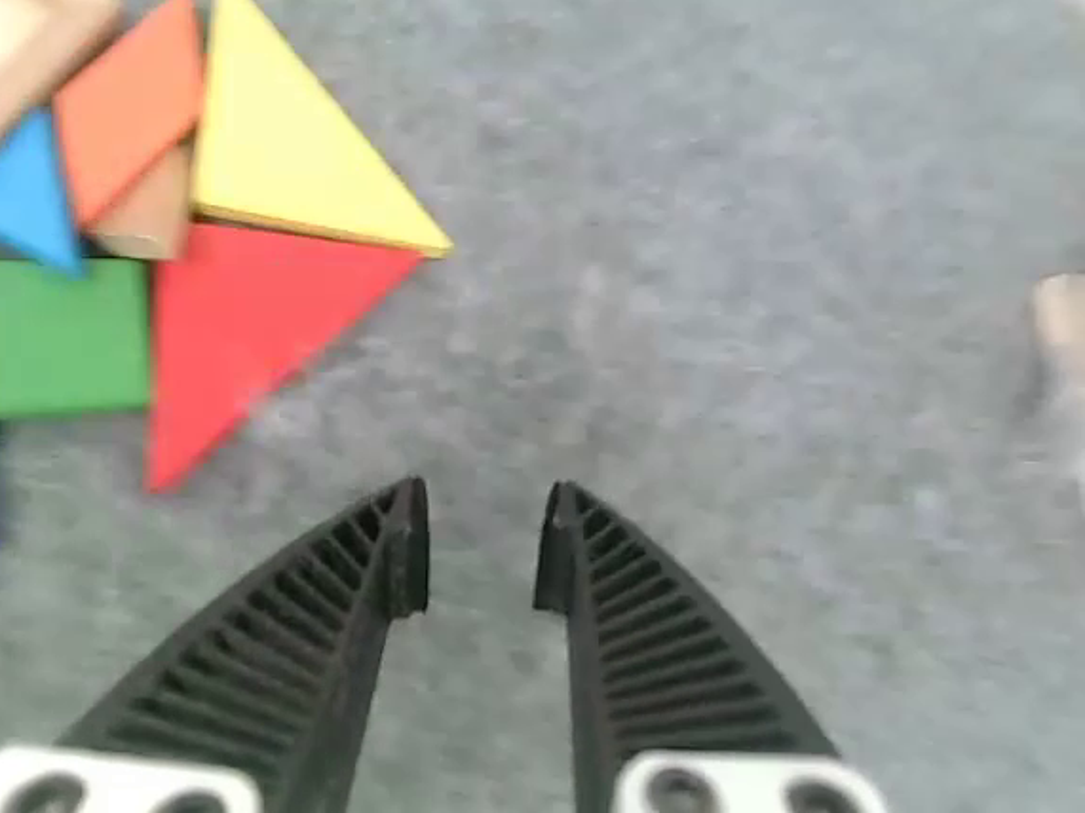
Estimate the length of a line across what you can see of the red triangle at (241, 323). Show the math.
Physical span ≈ 4.0 cm
Edges: (183, 258), (290, 377)
Apparent span = sqrt((290 - 183)^2 + (377 - 258)^2) = 160 px
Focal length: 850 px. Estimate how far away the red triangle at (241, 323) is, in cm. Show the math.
Depth = focal length * physical span / apparent span = 850 * 4.0 / 160 = 21.2 cm
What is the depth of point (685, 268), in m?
0.276
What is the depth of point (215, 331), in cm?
21.2
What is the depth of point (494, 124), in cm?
26.2
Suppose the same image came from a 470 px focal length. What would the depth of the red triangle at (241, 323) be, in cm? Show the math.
Depth = focal length * physical span / apparent span = 470 * 4.0 / 160 = 11.8 cm
